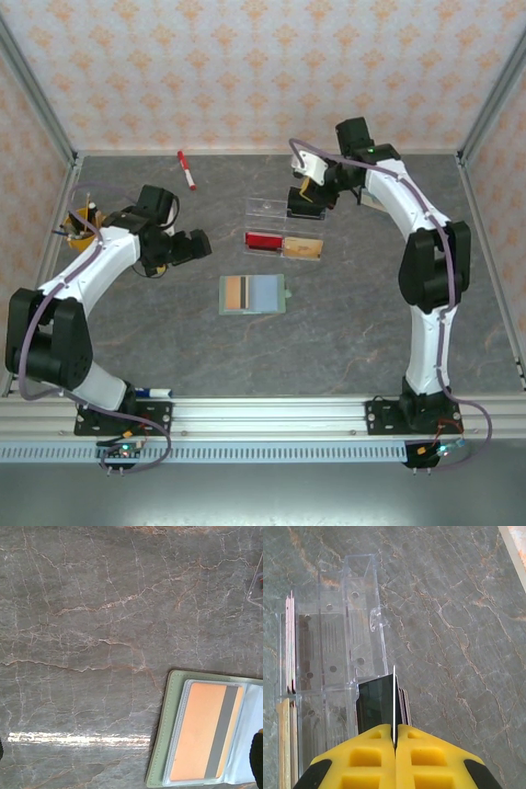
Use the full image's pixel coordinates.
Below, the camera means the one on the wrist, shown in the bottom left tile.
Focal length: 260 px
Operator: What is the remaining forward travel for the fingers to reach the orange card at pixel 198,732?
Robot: 9.3 centimetres.
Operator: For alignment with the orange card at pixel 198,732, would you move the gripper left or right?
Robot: Right.
